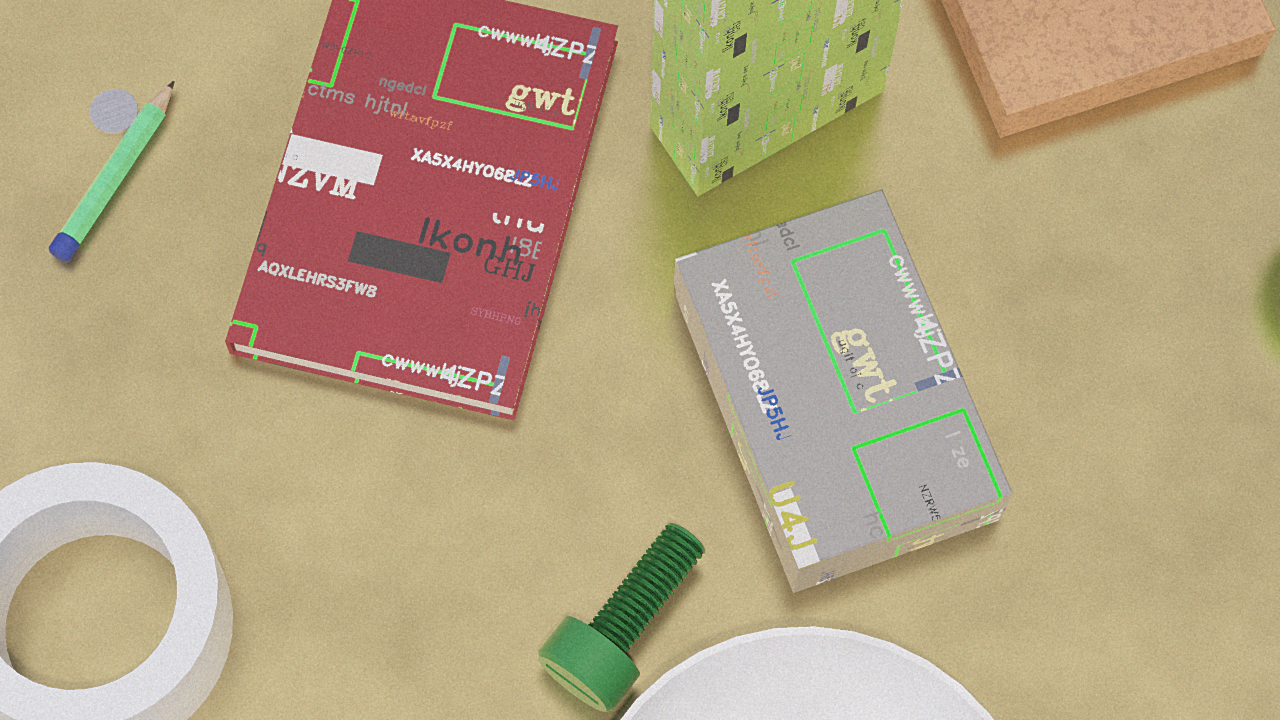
What's the depth of the box at 840,390 in this frame?
~1.144 metres
Depth estimate for the bolt at 620,622, please.
~1.122 metres
How far from the camera would you say the point at 602,273 is?
~1.201 metres
